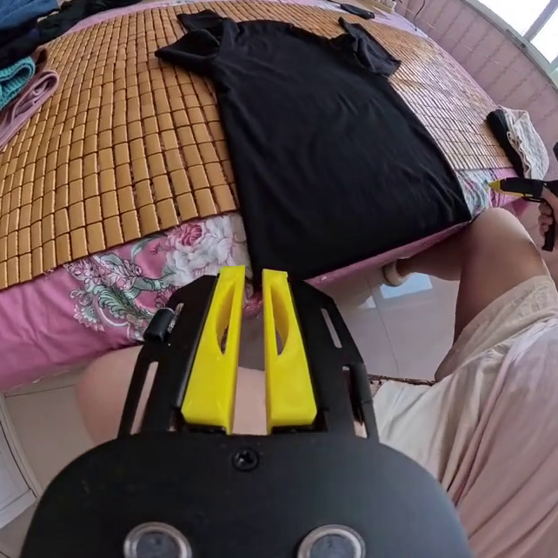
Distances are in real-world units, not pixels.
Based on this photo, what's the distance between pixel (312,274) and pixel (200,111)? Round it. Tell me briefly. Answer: Pixel (312,274) and pixel (200,111) are 12 in apart.
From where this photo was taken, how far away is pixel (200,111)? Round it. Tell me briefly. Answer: The camera sees pixel (200,111) at a depth of 13 in.
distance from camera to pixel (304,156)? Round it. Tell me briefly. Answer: The distance between the lens and pixel (304,156) is 13 in.
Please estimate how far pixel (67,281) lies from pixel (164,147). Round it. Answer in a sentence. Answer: In the real scene, pixel (67,281) and pixel (164,147) are separated by 9 in, point to point.
